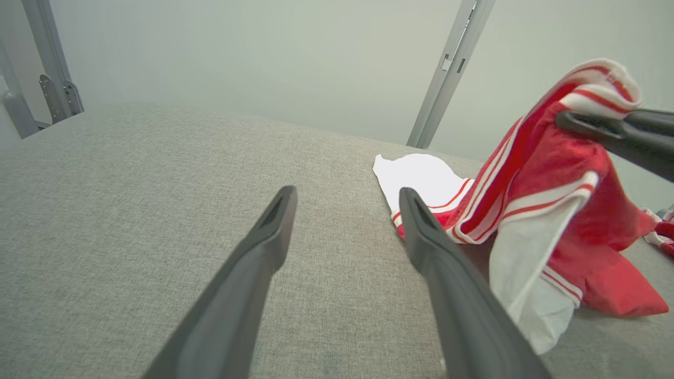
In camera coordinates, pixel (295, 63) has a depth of 65.0 centimetres.
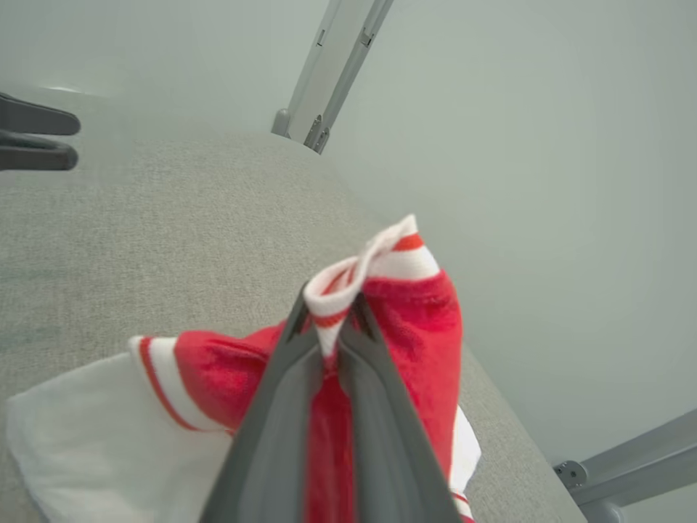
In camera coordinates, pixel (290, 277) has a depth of 32.2 centimetres.
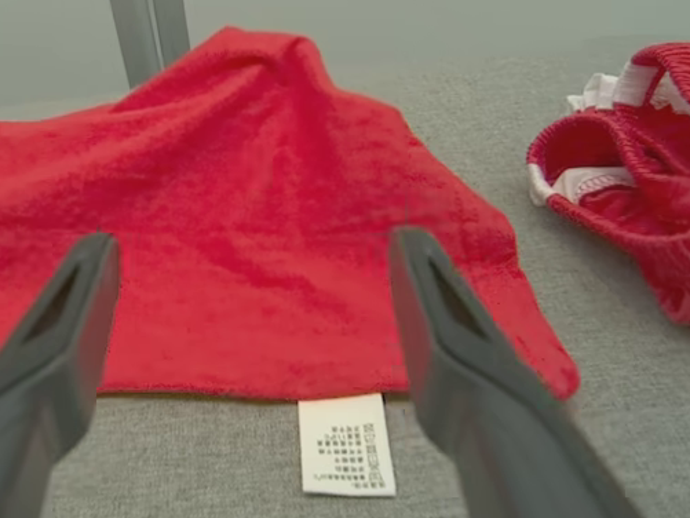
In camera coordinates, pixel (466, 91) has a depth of 39.2 centimetres.
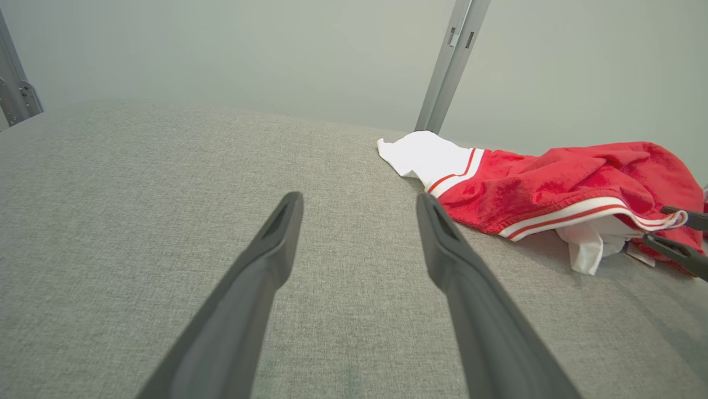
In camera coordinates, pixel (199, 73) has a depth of 63.4 centimetres.
